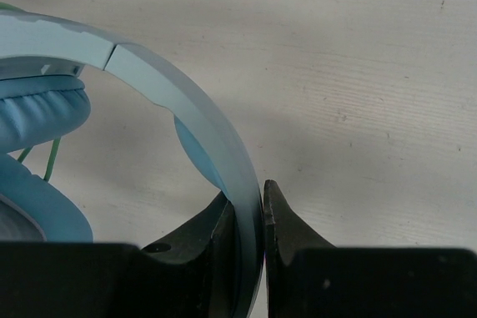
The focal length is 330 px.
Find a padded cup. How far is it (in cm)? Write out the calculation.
Pixel: (43, 108)
Edges: (40, 76), (46, 141)
Size in pixels = √((46 - 40)² + (141 - 76)²) = 65 px
Actual size ≈ 2.4 cm
Depth = focal length × actual size / size in pixels = 330 × 2.4 / 65 = 12.2 cm
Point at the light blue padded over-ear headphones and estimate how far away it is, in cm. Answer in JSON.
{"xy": [45, 51], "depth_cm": 10.3}
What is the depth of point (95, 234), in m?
0.344
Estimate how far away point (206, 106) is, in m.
0.109
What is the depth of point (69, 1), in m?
0.335
